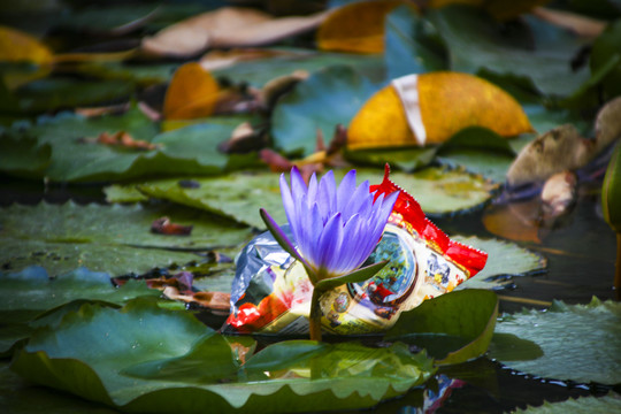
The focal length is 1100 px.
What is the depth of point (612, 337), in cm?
58.3
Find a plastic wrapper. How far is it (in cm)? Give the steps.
Pixel: (352, 304)
Endpoints: (232, 306), (483, 253)
Apparent size = √((483 - 232)² + (306 - 253)²) = 257 px
Physical size ≈ 14.0 cm
Distance from the camera = focal length · physical size / apparent size = 1100 · 14.0 / 257 = 59.9 cm
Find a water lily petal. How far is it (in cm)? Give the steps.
Pixel: (314, 235)
Endpoints: (313, 262), (315, 202)
Apparent size = √((315 - 313)² + (262 - 202)²) = 60 px
Physical size ≈ 3.0 cm
Distance from the camera = focal length · physical size / apparent size = 1100 · 3.0 / 60 = 55.0 cm
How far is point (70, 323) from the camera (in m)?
0.56
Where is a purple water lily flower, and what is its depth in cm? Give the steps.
Pixel: (331, 231)
Endpoints: (320, 339), (331, 171)
Apparent size = √((331 - 320)² + (339 - 171)²) = 168 px
Physical size ≈ 8.6 cm
Distance from the camera = focal length · physical size / apparent size = 1100 · 8.6 / 168 = 56.3 cm
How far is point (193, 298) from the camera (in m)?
0.65
